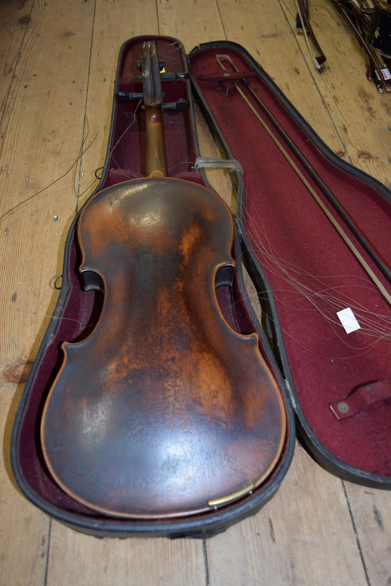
Say which is nearer to the lens: the black case exterior located at column 162, row 525 or the violin neck.
The black case exterior
